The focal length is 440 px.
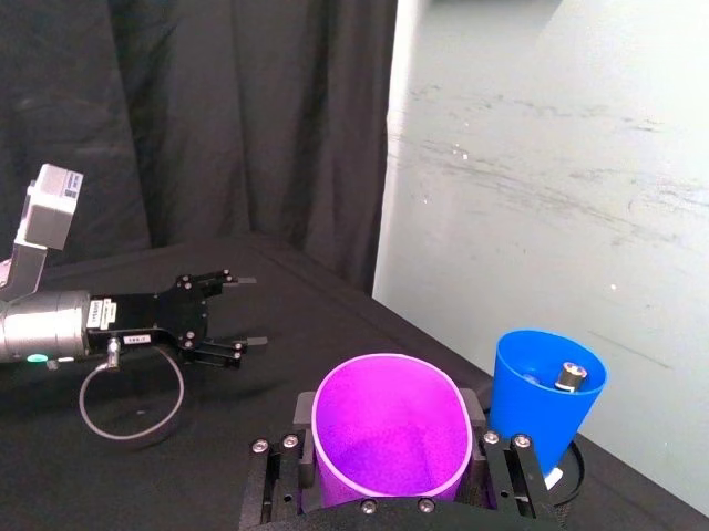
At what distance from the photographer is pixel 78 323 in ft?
1.17

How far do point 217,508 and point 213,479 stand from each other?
2.9 centimetres

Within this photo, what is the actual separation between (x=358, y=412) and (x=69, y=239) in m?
0.75

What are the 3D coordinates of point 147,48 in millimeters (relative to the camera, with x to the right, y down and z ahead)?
(-328, -349, 691)

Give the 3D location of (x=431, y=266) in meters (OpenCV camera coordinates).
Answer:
(0.174, 0.000, 0.979)

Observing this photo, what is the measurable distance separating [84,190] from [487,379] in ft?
2.25

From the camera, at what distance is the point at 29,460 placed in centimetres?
38.0

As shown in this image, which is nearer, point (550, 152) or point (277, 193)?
point (550, 152)

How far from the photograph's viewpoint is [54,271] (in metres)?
0.71

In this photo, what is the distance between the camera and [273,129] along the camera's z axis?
84.3 cm

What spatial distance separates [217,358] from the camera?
1.277 feet

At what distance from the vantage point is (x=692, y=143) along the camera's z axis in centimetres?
55.9

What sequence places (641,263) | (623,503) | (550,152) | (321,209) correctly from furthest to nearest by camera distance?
(321,209) → (550,152) → (641,263) → (623,503)

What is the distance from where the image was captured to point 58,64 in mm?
630

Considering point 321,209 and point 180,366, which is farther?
point 321,209

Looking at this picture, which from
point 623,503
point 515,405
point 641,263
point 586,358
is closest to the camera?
point 515,405

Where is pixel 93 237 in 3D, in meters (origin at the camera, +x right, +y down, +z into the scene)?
(-0.450, -0.050, 0.750)

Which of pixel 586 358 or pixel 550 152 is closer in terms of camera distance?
pixel 586 358

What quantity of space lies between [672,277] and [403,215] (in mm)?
537

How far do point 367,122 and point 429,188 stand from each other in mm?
191

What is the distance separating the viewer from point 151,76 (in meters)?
0.71

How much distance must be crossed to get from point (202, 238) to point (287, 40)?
406 millimetres

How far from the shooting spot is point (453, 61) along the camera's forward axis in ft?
2.65
